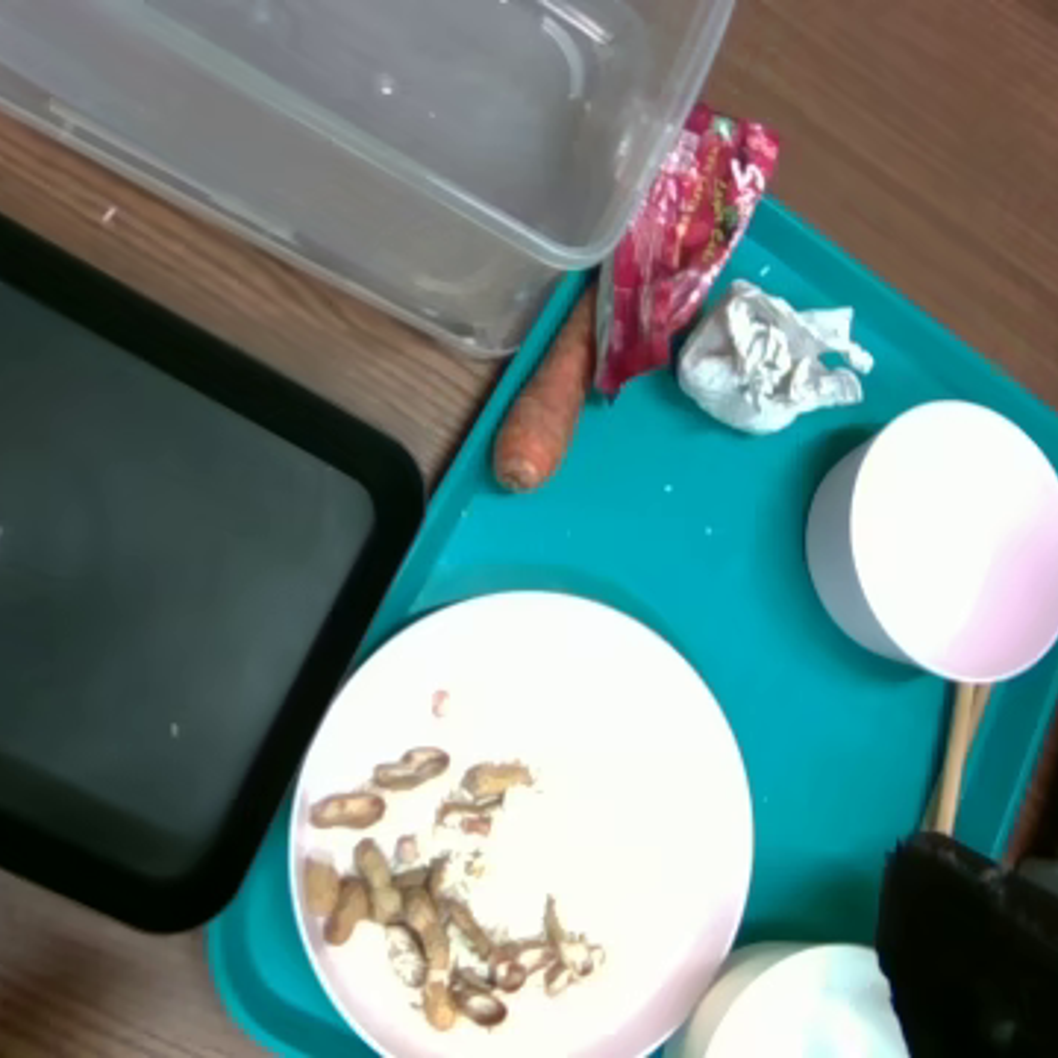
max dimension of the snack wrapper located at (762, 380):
7.7 cm
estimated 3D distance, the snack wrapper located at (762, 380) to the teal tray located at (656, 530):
7.6 cm
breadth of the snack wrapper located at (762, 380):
5.5 cm
